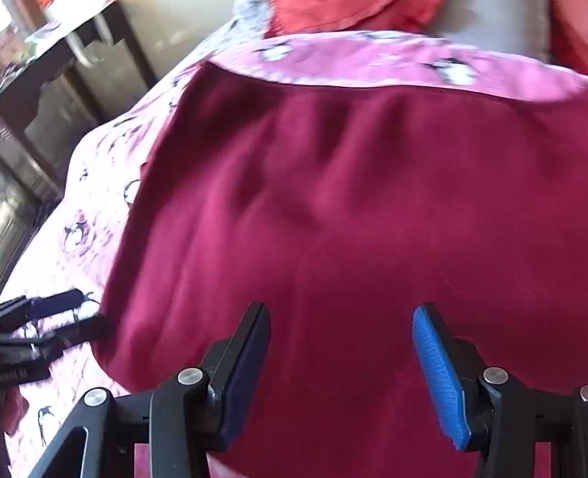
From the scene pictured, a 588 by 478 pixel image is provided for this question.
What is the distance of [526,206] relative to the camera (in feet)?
0.496

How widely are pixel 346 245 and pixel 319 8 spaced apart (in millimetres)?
549

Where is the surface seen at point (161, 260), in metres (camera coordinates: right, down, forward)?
(-0.101, 0.017, 0.241)

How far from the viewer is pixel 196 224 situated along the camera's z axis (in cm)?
23.7

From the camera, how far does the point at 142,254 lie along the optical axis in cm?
25.1

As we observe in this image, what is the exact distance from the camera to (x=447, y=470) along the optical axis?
123 millimetres

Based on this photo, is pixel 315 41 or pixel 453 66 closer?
pixel 453 66

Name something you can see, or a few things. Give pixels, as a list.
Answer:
- dark wooden table (61, 57)

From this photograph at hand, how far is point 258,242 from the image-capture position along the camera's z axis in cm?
21.4

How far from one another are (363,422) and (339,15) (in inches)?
24.07

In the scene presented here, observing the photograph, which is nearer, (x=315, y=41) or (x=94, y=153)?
(x=315, y=41)

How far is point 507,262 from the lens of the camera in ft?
0.484

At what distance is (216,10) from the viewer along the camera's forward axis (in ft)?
3.871

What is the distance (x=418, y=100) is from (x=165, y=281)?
217 millimetres

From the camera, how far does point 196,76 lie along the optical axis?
254mm

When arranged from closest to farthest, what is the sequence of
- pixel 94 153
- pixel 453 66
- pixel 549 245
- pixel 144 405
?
pixel 144 405
pixel 549 245
pixel 453 66
pixel 94 153

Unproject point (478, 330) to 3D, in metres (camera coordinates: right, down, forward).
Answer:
(0.089, 0.046, 0.142)

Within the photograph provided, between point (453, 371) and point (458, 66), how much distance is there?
278 millimetres
